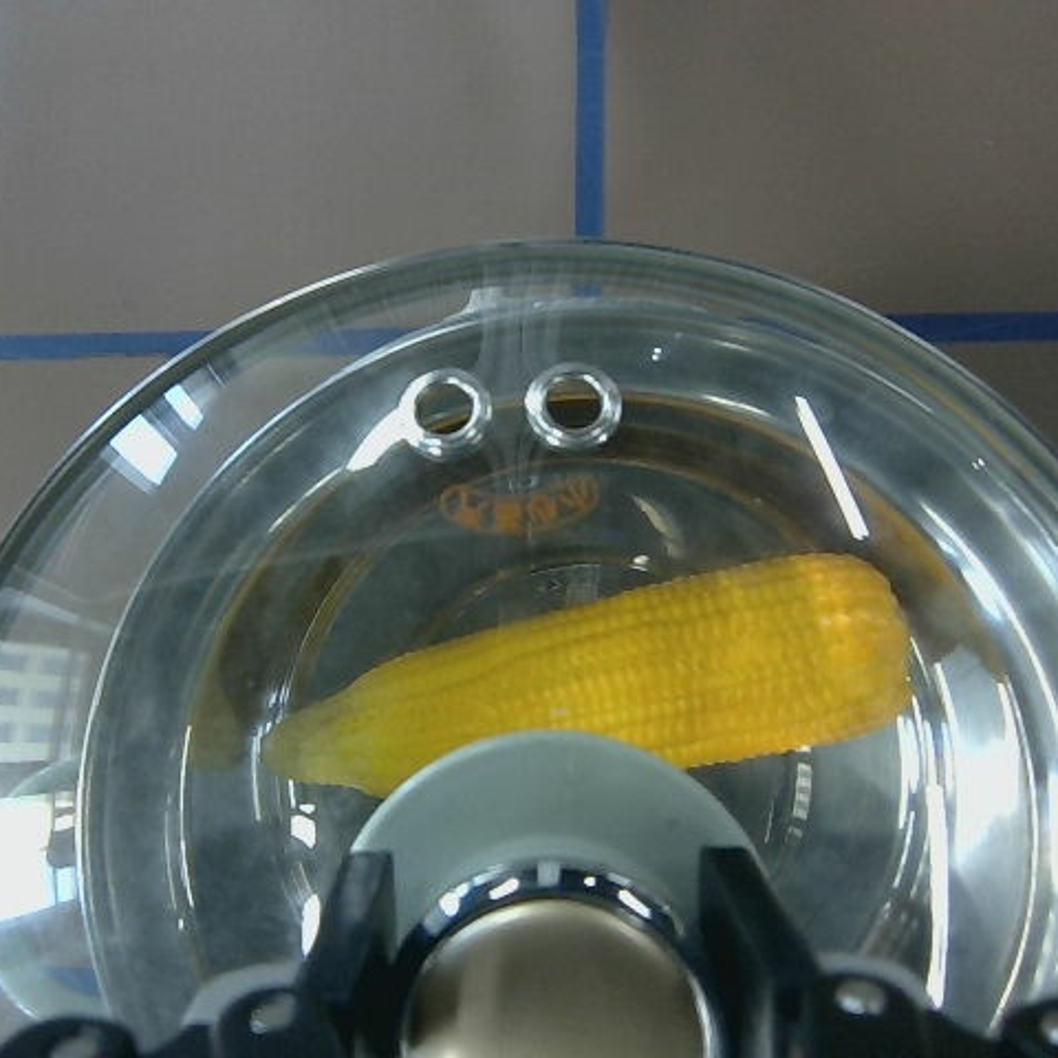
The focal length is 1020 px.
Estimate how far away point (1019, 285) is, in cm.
34.8
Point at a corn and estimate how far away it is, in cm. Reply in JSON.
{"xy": [776, 655], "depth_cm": 25.6}
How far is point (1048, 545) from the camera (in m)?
0.201
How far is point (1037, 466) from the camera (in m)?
0.197
